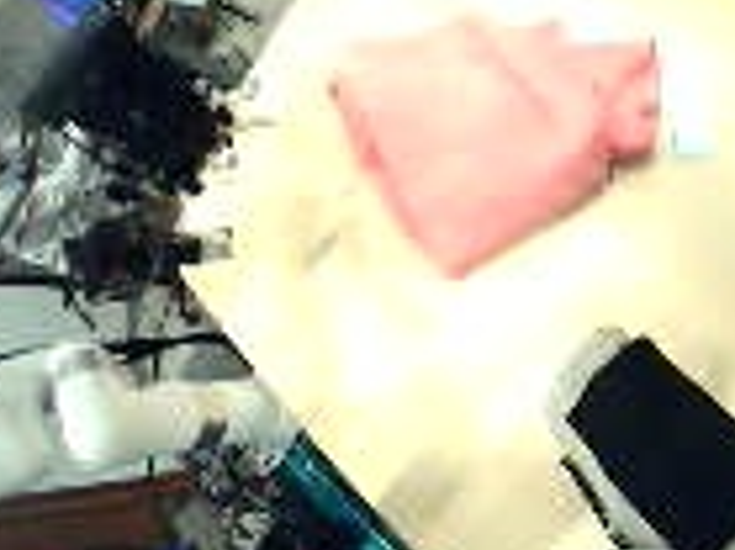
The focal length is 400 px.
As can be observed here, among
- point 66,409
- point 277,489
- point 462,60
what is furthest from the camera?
point 277,489

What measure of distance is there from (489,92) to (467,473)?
0.41 m

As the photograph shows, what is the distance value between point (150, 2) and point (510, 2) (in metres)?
1.37

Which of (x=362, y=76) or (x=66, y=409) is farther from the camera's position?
(x=362, y=76)

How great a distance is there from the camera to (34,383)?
1.129ft

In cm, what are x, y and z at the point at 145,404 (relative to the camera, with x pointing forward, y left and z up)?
(40.9, 25.8, -14.6)

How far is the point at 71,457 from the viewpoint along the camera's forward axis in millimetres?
342

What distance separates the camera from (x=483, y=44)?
1.414ft

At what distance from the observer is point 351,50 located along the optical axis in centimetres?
47.6

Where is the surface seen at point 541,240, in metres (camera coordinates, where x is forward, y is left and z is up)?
(0.387, -0.177, 0.037)

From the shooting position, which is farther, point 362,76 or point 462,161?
point 362,76

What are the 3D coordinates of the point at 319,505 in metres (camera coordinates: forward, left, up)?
(0.534, 0.072, -0.341)

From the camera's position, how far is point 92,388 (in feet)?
1.22

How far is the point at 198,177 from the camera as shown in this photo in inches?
12.92

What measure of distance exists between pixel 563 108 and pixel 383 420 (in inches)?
15.21

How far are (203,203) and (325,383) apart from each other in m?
0.46

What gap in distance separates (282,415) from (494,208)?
423 mm

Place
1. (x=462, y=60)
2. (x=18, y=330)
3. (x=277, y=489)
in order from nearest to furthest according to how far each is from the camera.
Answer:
1. (x=462, y=60)
2. (x=277, y=489)
3. (x=18, y=330)

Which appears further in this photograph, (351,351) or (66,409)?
(351,351)

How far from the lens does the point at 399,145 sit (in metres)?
0.44

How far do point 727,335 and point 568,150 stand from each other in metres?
0.22

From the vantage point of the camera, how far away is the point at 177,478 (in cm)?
159.9

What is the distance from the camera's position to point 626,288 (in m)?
0.33
